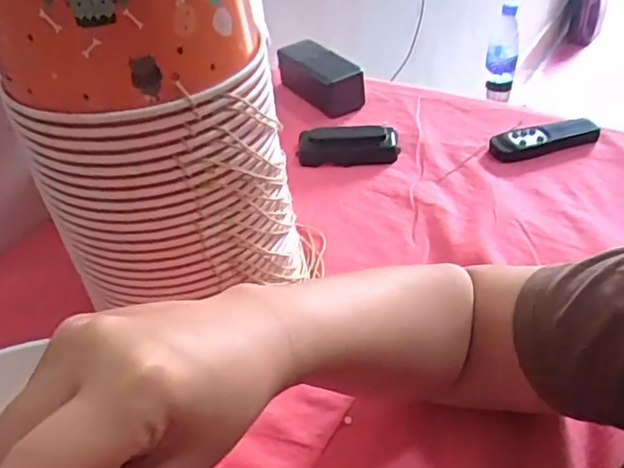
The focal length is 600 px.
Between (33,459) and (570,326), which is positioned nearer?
(33,459)

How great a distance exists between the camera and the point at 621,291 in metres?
0.300

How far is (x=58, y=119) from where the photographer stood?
0.314m

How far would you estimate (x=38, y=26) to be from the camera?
290mm

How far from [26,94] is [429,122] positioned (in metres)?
0.493

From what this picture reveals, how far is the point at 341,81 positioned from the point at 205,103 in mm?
422

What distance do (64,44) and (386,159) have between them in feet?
1.336

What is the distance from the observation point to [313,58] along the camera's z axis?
0.727m

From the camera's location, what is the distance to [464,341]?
357mm

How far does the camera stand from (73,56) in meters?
0.295

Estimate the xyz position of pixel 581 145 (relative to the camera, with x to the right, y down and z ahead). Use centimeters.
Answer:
(28.4, -9.3, 62.7)

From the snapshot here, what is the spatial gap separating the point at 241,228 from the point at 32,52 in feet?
0.510

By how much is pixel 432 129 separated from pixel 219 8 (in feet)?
1.415

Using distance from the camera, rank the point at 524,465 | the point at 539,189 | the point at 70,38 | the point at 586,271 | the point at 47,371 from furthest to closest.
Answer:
the point at 539,189 → the point at 524,465 → the point at 586,271 → the point at 70,38 → the point at 47,371

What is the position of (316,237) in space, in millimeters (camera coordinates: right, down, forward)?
(5, 3, 556)

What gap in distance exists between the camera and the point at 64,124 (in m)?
0.315

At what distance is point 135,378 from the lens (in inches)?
6.83

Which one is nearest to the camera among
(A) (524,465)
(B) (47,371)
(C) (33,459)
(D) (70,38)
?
(C) (33,459)

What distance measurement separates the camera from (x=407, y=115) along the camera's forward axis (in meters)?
0.725

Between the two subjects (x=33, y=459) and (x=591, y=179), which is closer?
(x=33, y=459)

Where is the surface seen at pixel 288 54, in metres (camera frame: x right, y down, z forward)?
(-0.029, -0.226, 0.751)

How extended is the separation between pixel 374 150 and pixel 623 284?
372 mm

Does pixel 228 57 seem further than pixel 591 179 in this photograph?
No
